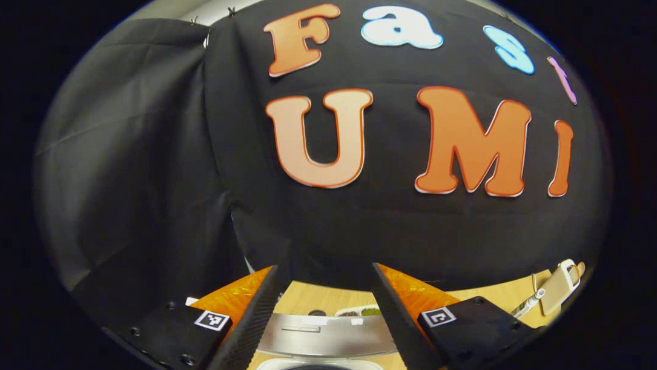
**which is nearer, pixel (x=298, y=171) or pixel (x=357, y=70)
Reply in plain English.**
Of pixel (x=298, y=171) and pixel (x=357, y=70), the one in front from the camera's view is pixel (x=357, y=70).

**is pixel (x=316, y=48) closer than 22cm to the camera
Write 1 for yes and 0 for no.**
0

**Quick check: how far is pixel (x=357, y=70) from pixel (x=332, y=106)? Reply in plain English.**
The real-world distance between pixel (x=357, y=70) and pixel (x=332, y=106) is approximately 14.8cm.

**Which of these is closer to the viewer: pixel (x=246, y=237) or pixel (x=332, y=106)? Reply in plain English.**
Of the two, pixel (x=246, y=237) and pixel (x=332, y=106), the one nearest the camera is pixel (x=332, y=106).

**distance pixel (x=399, y=126) and pixel (x=246, y=237)
Reply in plain English.**
The actual distance between pixel (x=399, y=126) and pixel (x=246, y=237) is close to 80.9cm.

**Pixel (x=399, y=126) further away than pixel (x=295, y=288)? Write 1 for yes and 0 for no.**
0

